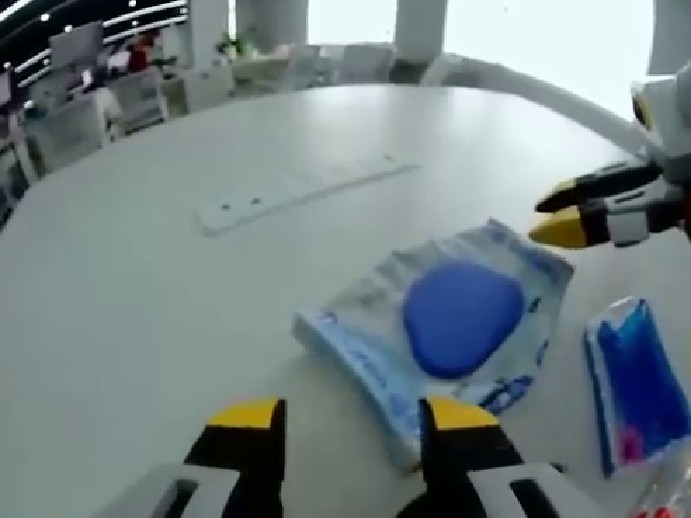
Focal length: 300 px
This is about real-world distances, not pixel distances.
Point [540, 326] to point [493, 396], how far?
7.5 cm
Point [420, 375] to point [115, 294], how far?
25.3 cm
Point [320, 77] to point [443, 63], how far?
158.3 cm
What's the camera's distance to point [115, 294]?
20.5 cm
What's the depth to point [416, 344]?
17.0 cm
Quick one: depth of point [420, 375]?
15.9 cm
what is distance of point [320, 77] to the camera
230.1 cm
